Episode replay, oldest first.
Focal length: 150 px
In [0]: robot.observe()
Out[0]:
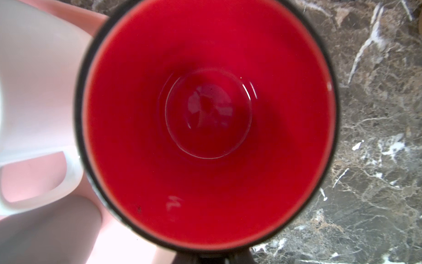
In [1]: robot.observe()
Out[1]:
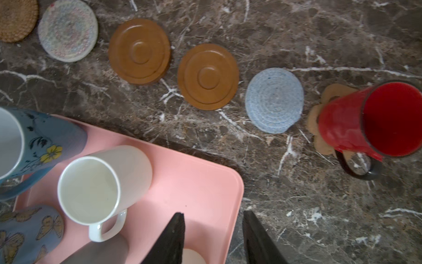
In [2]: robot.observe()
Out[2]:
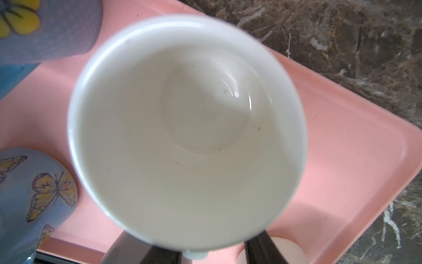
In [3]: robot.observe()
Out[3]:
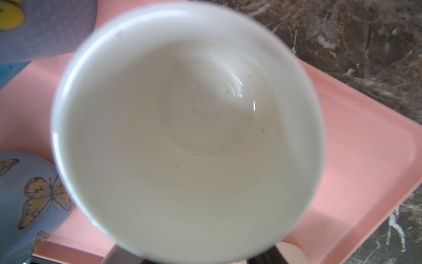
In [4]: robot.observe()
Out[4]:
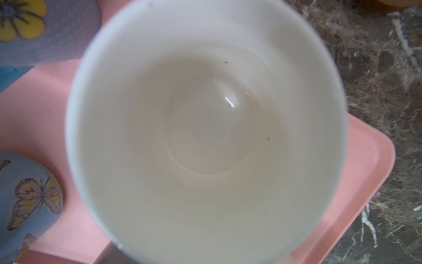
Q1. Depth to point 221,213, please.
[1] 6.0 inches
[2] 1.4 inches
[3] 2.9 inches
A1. 3

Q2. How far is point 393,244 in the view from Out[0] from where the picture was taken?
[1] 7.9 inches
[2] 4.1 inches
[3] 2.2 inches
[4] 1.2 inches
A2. 1

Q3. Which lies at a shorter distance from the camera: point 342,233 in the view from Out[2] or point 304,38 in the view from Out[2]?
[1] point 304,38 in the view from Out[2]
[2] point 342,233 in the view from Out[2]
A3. 1

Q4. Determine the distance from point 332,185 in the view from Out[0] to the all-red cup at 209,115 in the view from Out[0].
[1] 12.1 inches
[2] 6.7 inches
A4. 2

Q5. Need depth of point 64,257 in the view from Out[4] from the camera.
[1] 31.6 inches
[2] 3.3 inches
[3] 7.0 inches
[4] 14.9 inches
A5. 3

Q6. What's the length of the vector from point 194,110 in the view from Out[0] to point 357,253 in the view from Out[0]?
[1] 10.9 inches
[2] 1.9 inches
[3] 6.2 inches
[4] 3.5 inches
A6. 1

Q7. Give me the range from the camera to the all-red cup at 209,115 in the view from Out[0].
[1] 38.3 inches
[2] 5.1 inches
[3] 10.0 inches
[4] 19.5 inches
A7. 2

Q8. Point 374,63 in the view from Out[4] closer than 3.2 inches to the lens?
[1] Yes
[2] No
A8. 2

